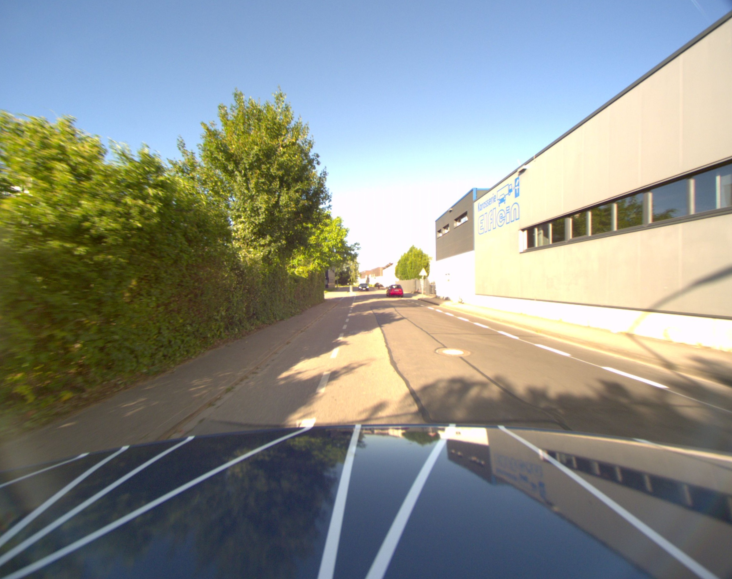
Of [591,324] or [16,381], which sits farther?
[591,324]

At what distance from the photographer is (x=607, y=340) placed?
8.92m

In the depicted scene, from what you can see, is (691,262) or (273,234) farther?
(273,234)

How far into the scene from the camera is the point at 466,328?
11.1 metres

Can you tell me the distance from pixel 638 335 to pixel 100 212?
12.6 metres

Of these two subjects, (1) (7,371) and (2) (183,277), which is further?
(2) (183,277)

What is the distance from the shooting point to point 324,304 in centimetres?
2277

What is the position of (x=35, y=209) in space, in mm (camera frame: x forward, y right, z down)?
(3600, -4445, -1068)

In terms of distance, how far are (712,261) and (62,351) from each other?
12129 mm

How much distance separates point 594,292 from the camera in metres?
9.71

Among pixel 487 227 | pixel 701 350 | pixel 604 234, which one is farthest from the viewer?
pixel 604 234

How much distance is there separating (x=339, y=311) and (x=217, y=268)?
11.4 metres

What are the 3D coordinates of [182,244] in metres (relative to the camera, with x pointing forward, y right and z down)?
(5.52, -3.72, -0.90)

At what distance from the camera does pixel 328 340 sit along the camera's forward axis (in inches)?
344

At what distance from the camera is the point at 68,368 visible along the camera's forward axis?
3.58m

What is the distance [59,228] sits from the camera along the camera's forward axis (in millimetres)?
3450

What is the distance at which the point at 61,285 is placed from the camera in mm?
3468

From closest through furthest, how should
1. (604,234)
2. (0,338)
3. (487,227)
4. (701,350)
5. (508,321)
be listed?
(0,338), (701,350), (508,321), (487,227), (604,234)

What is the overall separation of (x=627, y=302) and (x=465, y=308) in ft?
39.6

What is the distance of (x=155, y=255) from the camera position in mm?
4607

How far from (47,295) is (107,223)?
1.23 metres

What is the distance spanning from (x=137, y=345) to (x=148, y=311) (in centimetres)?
59

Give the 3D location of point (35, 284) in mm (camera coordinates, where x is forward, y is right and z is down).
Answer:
(3473, -4281, -60)
